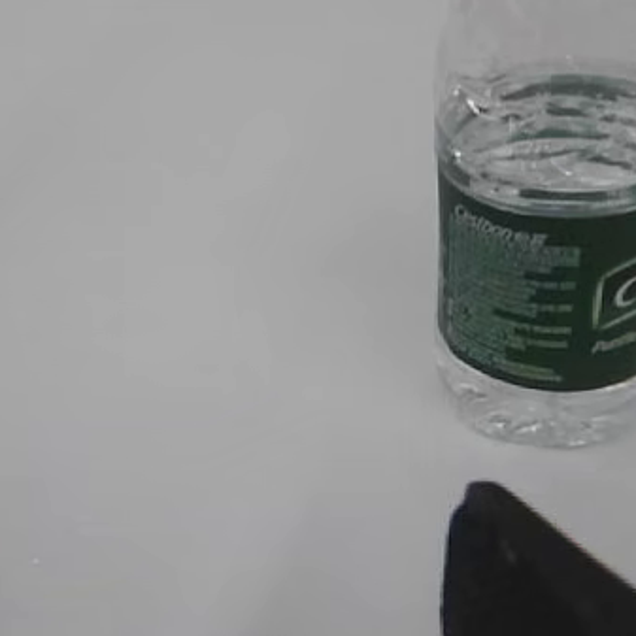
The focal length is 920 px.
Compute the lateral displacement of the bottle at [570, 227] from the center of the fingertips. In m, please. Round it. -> 0.08 metres right
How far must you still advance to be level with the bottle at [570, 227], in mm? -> about 92 millimetres
